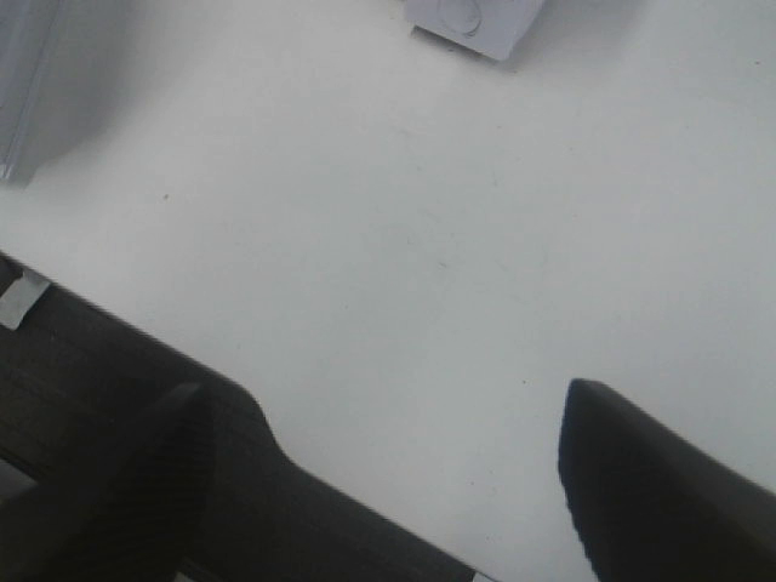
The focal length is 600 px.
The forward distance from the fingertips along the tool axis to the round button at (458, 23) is 0.41 metres.
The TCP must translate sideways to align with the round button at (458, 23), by 0.06 metres right.
